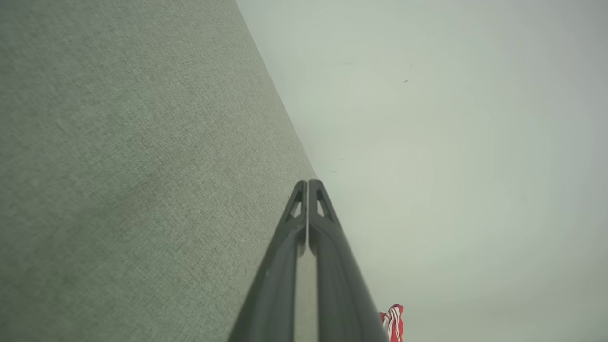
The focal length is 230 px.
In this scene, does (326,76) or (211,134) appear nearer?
(211,134)

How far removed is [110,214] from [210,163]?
0.322ft

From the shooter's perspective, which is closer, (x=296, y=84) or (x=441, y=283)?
(x=296, y=84)

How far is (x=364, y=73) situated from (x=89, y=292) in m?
0.586

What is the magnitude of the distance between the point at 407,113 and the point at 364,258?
51.2cm

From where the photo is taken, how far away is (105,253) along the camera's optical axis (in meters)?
0.125

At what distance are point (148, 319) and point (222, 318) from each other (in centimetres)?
6.2

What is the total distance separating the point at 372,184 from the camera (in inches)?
26.65

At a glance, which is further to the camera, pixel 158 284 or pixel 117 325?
pixel 158 284

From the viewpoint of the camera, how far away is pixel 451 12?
0.467 metres

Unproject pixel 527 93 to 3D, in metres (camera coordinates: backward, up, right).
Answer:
(-0.512, 0.206, 0.524)

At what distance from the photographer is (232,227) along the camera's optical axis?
223 mm

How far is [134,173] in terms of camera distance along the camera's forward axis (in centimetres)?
15.2

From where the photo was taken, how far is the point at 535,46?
18.03 inches

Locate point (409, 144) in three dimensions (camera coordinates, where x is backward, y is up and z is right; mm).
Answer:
(-611, 98, 280)

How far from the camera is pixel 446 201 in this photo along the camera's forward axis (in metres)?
0.683

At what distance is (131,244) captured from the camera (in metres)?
0.139
